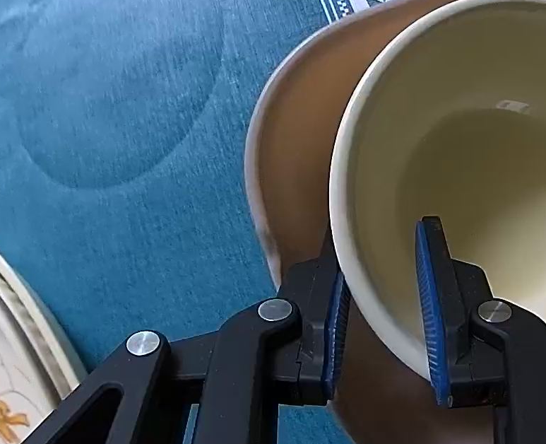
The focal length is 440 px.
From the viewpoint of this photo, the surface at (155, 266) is 8 in away.
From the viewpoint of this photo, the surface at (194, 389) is 3 in away.
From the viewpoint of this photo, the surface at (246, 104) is 7 in away.
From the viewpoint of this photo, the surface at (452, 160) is 5 in away.
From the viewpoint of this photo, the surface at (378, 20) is 5 in away.
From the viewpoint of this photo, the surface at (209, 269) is 7 in away.
